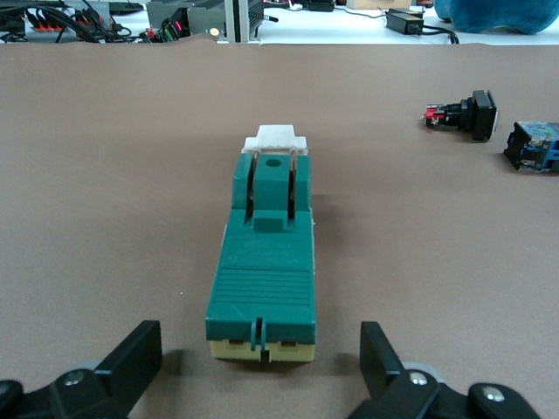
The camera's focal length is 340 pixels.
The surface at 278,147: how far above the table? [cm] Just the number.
5.0
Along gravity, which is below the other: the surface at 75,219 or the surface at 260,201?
surface at 75,219
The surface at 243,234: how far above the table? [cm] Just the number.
3.1
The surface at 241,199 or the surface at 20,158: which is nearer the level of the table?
surface at 20,158
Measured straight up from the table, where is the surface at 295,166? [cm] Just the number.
4.7
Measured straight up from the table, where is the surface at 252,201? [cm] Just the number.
3.3
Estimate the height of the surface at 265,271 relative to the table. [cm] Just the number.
3.0
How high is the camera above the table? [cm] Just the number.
14.4
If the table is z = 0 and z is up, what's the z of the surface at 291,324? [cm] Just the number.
2.9
